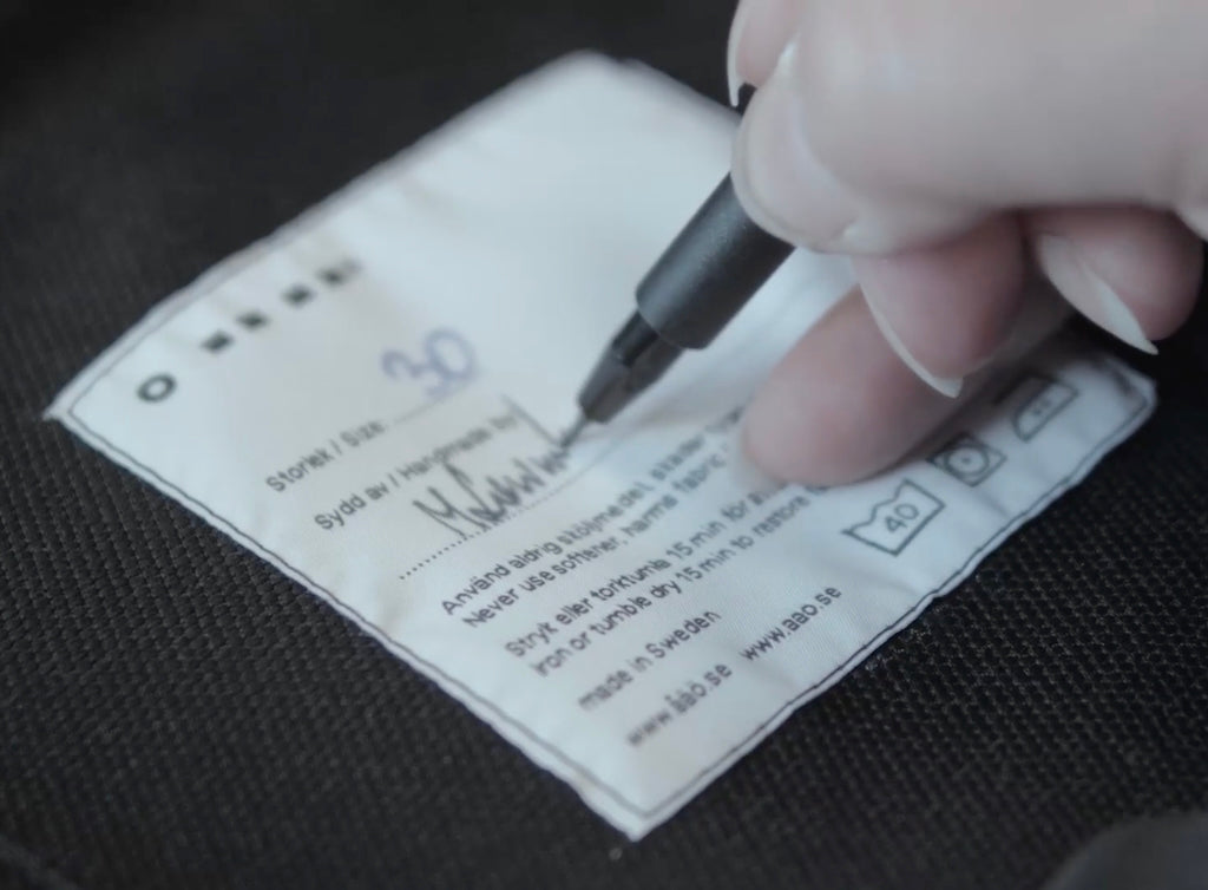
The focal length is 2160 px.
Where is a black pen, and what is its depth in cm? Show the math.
Position in the image: (683, 303)
Edge pixels: (562, 446), (750, 221)
Apparent size = √((750 − 562)² + (446 − 221)²) = 293 px
Real size ≈ 3.2 cm
Distance = focal length × real size ÷ apparent size = 2160 × 3.2 ÷ 293 = 23.6 cm
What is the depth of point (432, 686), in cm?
21.1
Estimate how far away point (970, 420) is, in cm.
23.8
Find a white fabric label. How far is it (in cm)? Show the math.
Position in the image: (471, 479)
Edge pixels: (150, 318), (970, 563)
Apparent size = √((970 − 150)² + (563 − 318)²) = 856 px
Real size ≈ 9.3 cm
Distance = focal length × real size ÷ apparent size = 2160 × 9.3 ÷ 856 = 23.5 cm
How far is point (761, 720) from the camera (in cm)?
20.9
